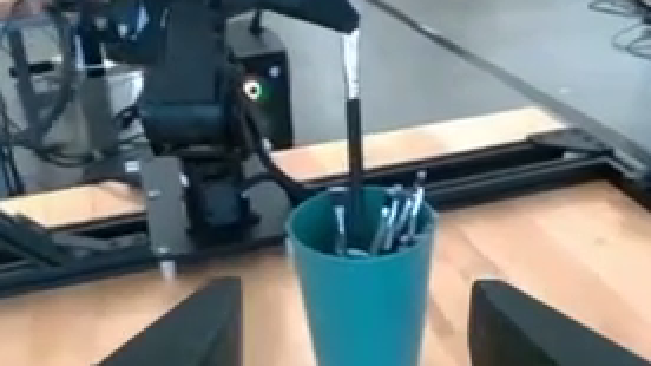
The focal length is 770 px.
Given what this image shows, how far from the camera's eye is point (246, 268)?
63.7cm

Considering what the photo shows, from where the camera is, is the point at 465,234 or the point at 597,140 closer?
the point at 465,234

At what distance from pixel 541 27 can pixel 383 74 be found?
1029mm

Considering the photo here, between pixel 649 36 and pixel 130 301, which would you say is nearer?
pixel 130 301

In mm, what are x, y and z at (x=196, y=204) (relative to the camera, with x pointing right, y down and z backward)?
(-110, 18, -649)

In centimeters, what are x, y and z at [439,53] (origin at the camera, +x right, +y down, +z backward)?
(56.2, -64.3, -382.7)

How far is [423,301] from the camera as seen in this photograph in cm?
45.2

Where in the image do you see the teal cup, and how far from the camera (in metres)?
(364,303), 0.428 metres

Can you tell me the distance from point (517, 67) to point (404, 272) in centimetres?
331.2

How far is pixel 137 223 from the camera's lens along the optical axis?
26.77 inches

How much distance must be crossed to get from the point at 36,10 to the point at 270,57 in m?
0.827

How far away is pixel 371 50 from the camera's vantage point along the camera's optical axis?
12.935 ft

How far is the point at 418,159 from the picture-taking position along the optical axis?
0.763m

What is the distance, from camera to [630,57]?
3.599 metres

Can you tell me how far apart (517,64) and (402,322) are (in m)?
3.334

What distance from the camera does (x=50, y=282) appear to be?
62.3 cm

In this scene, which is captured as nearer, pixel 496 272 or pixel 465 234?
pixel 496 272

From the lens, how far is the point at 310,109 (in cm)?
317.3
